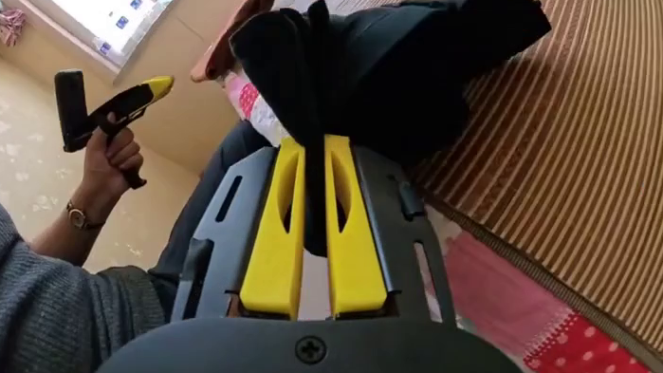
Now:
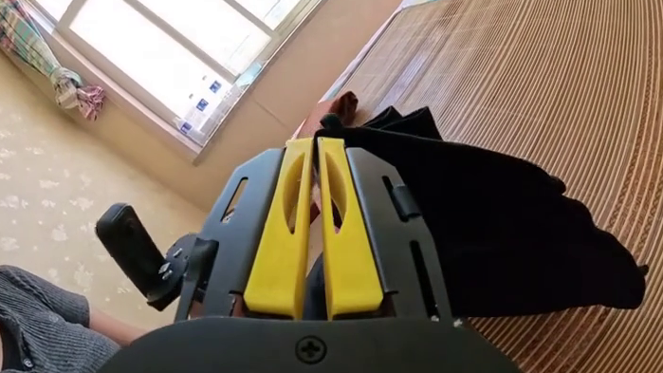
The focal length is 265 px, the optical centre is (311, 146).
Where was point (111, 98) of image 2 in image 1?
[31, 21]
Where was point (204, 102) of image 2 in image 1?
[124, 19]
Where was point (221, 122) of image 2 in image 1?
[141, 40]
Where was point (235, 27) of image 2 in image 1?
out of view
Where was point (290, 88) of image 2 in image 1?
[213, 6]
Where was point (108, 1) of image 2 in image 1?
out of view
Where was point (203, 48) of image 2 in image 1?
out of view
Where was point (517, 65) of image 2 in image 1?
out of view
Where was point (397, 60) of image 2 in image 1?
out of view
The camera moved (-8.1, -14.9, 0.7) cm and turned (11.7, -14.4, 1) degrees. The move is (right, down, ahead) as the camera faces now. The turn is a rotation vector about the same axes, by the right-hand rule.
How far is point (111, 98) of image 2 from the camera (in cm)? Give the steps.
In image 1: (31, 21)
Lens distortion: too large to triangulate
Estimated depth ≈ 135.2 cm
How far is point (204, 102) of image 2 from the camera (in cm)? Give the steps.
In image 1: (124, 19)
Lens distortion: too large to triangulate
Estimated depth ≈ 161.0 cm
